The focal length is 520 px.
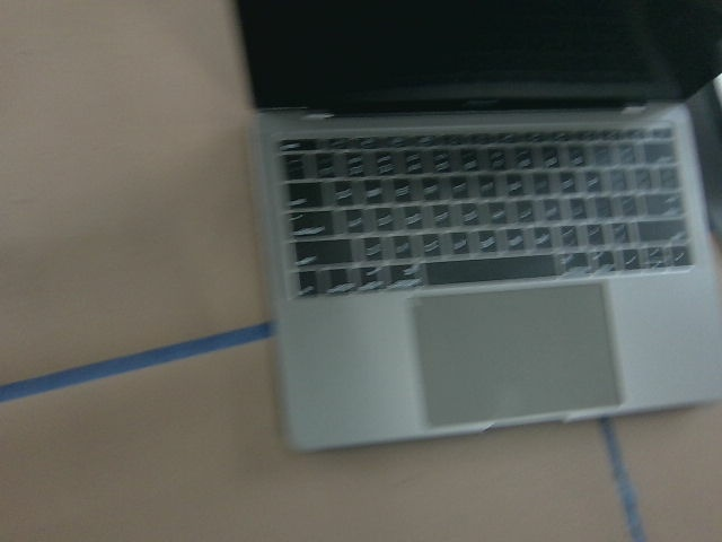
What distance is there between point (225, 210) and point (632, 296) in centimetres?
27.0

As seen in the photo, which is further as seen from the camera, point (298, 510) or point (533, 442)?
point (533, 442)

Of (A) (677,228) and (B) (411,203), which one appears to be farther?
(A) (677,228)

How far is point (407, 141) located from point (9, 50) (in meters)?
0.276

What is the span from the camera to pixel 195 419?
1.043 ft

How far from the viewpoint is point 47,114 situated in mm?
346

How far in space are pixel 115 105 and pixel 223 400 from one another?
8.21 inches

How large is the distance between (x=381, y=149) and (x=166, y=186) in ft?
0.467

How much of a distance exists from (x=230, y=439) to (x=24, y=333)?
14.4 centimetres

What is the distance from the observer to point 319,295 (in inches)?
12.47

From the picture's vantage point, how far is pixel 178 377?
0.321 meters

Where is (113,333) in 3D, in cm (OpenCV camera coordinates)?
(-15.5, 3.7, 32.7)

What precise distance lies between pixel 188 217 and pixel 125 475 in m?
0.162

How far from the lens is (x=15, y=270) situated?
0.328m

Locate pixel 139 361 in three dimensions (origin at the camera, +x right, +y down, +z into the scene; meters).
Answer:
(-0.136, 0.054, 0.322)

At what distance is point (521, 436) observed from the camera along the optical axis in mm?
333

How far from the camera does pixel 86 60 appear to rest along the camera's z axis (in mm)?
355

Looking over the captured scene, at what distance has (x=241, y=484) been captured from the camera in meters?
0.314

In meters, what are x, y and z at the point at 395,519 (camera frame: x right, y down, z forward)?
(0.020, 0.148, 0.317)

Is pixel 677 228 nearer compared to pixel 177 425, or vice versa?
pixel 177 425

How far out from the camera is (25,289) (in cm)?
32.6
